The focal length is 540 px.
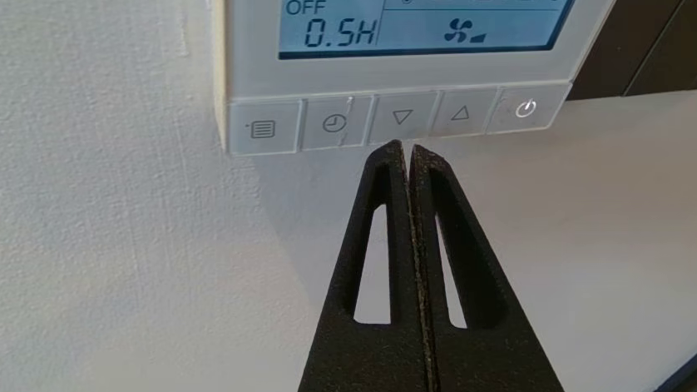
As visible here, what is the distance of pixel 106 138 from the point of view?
12.7cm

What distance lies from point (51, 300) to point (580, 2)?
162 mm

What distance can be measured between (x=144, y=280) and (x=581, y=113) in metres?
0.15

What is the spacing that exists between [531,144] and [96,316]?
0.15 m

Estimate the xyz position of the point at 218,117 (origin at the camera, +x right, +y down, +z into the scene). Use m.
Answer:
(-0.028, -0.017, 0.119)

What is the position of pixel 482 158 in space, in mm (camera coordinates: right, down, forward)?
(44, -12, 174)

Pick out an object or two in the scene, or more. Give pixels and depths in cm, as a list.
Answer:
- buttons (395, 118): 12.6 cm

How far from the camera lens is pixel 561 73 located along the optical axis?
0.427 feet

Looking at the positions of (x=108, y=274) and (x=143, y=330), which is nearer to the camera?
(x=108, y=274)

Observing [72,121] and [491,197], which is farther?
[491,197]

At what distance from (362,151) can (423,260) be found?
0.06 metres

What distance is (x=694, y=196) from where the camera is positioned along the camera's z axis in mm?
243

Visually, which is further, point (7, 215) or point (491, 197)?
point (491, 197)

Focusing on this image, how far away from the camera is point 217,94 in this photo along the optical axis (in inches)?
4.60

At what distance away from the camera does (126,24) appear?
0.11m

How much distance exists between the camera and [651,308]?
0.33 m

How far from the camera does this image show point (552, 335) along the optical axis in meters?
0.31

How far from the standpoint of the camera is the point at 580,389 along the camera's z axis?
41.8 centimetres
